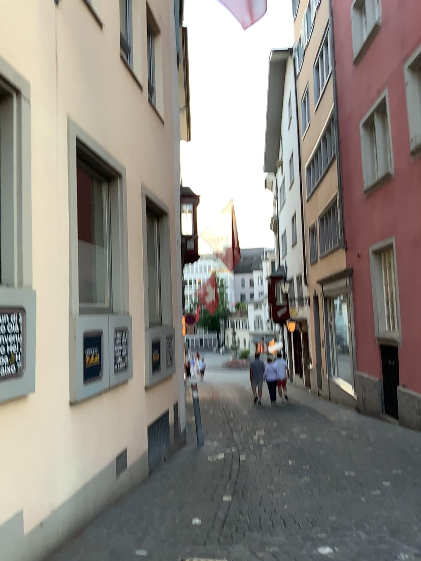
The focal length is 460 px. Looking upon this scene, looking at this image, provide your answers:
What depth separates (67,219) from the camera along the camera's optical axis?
3859mm

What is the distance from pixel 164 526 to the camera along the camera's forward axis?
12.9ft

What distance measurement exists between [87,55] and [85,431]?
3613 millimetres

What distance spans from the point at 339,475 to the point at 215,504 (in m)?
1.38

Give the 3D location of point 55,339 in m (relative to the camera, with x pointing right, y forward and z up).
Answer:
(-1.19, 3.57, -0.50)

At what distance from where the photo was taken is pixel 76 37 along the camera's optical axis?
4332mm

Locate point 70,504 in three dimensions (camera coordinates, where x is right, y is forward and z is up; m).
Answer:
(-1.13, 3.76, -1.86)

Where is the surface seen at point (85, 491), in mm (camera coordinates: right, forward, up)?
(-1079, 4039, -1884)

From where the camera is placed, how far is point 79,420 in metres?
3.95

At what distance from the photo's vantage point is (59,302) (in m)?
3.67

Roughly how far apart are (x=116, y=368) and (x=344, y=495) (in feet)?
8.30

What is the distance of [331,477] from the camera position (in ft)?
15.7

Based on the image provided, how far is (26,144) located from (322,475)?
13.9ft

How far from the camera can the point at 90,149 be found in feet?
14.8

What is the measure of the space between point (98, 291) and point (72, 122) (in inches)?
65.1

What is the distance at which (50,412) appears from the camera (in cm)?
349

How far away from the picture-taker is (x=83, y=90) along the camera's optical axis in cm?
443
